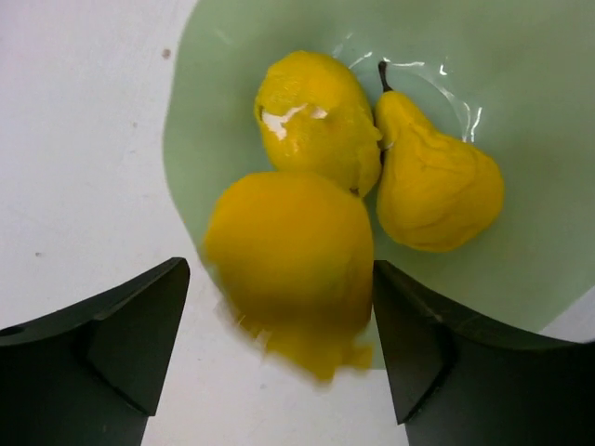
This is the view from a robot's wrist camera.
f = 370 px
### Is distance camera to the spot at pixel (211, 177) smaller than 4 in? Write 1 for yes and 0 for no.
0

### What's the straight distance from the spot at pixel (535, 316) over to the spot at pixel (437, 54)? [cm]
approx 14.3 cm

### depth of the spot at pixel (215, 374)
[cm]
Its depth is about 29.2 cm.

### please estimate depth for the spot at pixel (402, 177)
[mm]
Looks like 174 mm.

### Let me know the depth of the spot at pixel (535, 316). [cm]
17.3 cm, roughly.

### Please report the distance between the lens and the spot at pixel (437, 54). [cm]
Looks like 19.5 cm.

